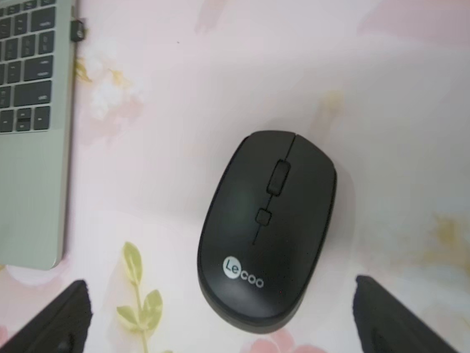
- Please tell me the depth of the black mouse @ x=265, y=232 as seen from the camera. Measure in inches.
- about 5.2 inches
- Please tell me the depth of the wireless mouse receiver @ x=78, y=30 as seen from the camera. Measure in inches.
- about 8.4 inches
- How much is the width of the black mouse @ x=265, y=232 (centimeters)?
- about 5.7 centimeters
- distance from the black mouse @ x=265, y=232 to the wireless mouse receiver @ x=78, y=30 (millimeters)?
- about 191 millimeters
